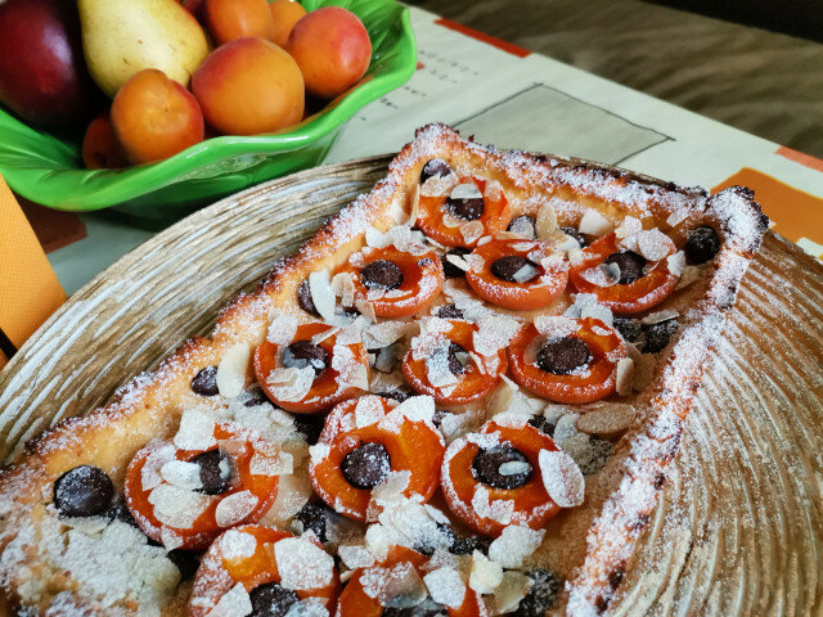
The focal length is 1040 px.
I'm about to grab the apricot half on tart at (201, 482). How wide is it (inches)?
Just about 1.9 in.
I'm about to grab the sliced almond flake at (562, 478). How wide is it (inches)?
Just about 0.4 in.
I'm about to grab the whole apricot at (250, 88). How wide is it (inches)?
Just about 1.7 in.
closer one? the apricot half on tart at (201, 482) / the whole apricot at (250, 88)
The apricot half on tart is the nearer one.
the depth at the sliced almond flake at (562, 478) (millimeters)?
Somewhere near 308 mm.
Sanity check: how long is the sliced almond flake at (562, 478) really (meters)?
I make the sliced almond flake at (562, 478) about 0.019 m.
